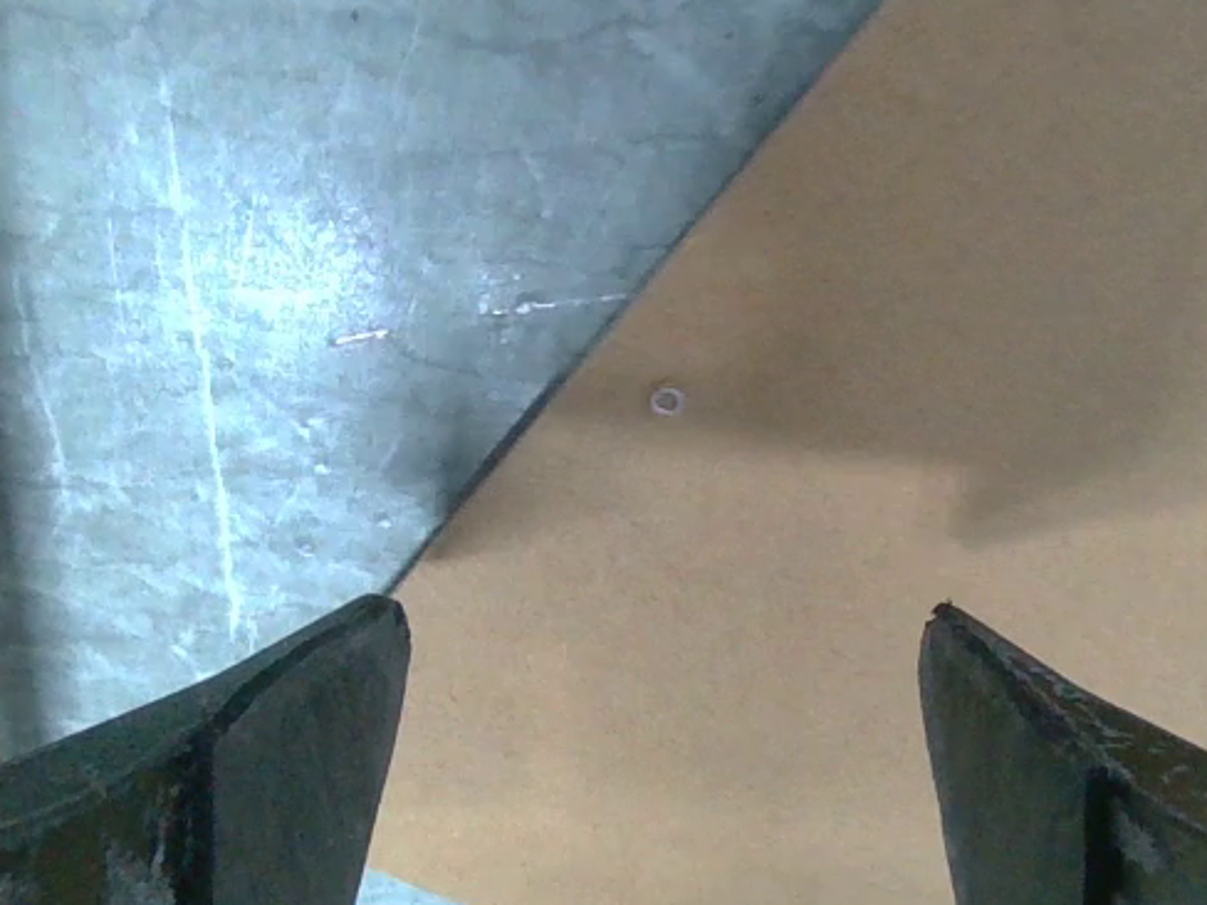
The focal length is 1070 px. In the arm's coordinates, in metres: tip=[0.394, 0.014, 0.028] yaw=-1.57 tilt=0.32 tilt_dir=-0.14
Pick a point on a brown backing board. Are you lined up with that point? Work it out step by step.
Brown backing board: pixel (1195, 325)
Spot straight below the gripper: (658, 540)
Error right in the picture ≈ 0.073 m
Error up in the picture ≈ 0.038 m
Picture right, in the arm's axes = (cos(yaw), sin(yaw)) = (cos(-1.57), sin(-1.57)) = (0.001, -1.000)
Picture up, in the arm's axes = (-sin(yaw), cos(yaw)) = (1.000, 0.001)
Move = error right · picture right + error up · picture up = 0.073 · (0.001, -1.000) + 0.038 · (1.000, 0.001) = (0.038, -0.073) m
Target = tip + move = (0.394, 0.014) + (0.038, -0.073) = (0.432, -0.059) m
Distance to move = √(0.038² + (-0.073)²) = 0.082 m
Lined up (within 0.02 m)? 0.082 ≥ 0.02, so no
